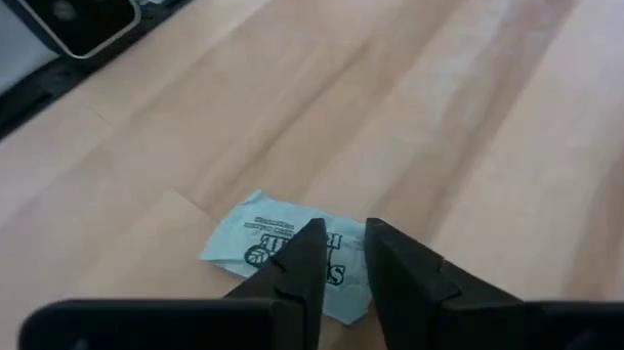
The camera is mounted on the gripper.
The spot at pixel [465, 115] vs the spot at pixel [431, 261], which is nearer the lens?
the spot at pixel [431, 261]
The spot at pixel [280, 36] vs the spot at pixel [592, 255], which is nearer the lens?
the spot at pixel [592, 255]
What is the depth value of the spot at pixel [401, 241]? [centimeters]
about 8.6cm
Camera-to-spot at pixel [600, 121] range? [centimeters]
about 10.4cm
